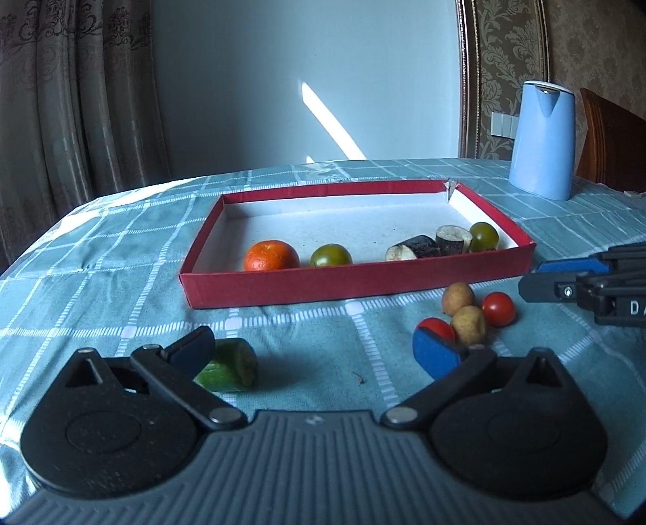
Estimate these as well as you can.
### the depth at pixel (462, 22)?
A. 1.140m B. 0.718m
B.

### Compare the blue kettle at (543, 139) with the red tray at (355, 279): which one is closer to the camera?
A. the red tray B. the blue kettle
A.

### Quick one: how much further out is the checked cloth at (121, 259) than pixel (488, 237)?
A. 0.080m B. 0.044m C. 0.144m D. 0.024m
B.

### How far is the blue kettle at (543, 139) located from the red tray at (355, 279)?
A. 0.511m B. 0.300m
A.

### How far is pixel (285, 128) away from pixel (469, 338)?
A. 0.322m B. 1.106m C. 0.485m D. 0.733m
B.

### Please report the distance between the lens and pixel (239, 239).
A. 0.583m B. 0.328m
B.

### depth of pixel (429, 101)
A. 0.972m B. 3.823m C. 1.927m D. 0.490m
A.

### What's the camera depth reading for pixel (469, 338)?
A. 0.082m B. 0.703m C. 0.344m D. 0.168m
D.

